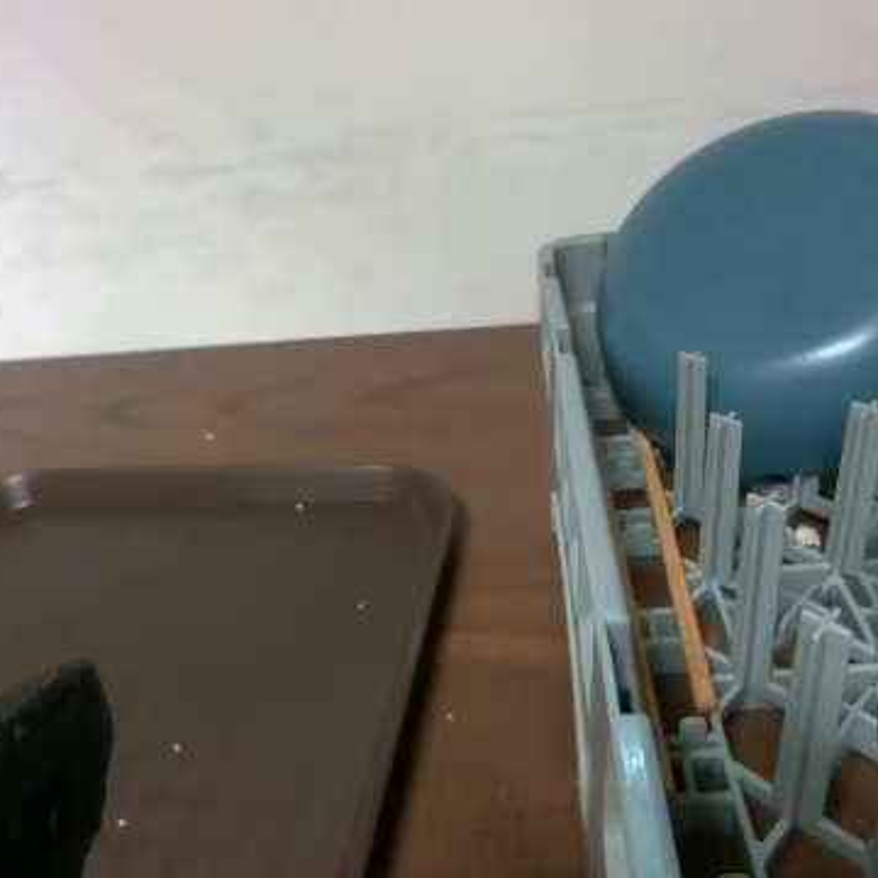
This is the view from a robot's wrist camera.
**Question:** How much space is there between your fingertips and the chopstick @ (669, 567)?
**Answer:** roughly 24.9 cm

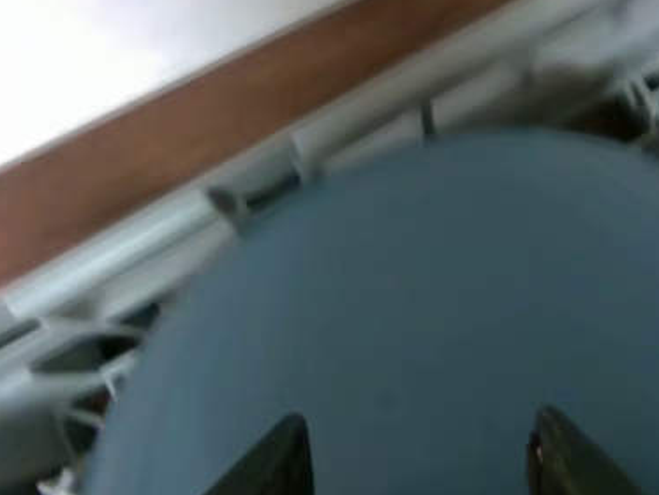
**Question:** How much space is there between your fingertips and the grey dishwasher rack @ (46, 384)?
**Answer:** roughly 18.5 cm

